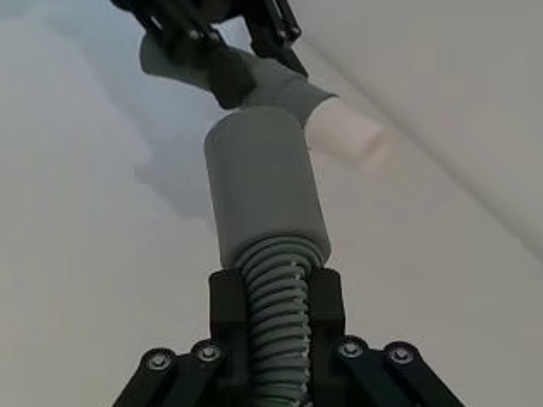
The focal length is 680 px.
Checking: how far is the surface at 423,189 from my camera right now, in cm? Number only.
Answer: 58.8
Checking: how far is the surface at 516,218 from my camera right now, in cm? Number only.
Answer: 63.3
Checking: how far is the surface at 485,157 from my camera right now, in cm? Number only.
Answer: 67.1
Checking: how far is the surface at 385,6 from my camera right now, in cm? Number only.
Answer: 80.9
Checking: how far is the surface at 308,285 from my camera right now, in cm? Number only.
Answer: 16.6
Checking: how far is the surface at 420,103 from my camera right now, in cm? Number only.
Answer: 75.7
